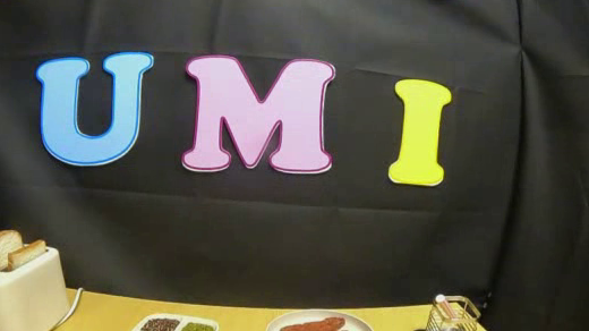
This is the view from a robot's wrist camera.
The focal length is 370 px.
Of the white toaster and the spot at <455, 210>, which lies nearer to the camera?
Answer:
The white toaster
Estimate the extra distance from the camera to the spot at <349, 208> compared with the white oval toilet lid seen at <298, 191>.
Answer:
Not found
